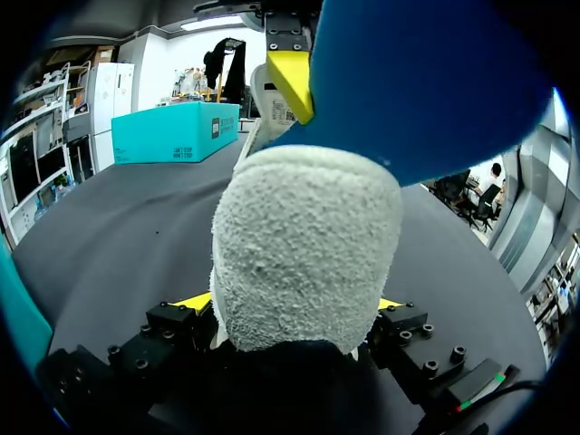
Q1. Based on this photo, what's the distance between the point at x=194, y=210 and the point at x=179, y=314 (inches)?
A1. 7.2 inches

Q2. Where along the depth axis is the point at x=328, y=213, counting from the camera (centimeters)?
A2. 4.6 centimeters

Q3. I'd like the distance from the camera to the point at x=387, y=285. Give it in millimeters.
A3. 158 millimeters

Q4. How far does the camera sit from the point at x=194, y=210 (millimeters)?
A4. 221 millimeters

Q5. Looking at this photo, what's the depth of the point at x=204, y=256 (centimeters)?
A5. 16.0 centimeters

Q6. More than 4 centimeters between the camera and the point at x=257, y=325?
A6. yes

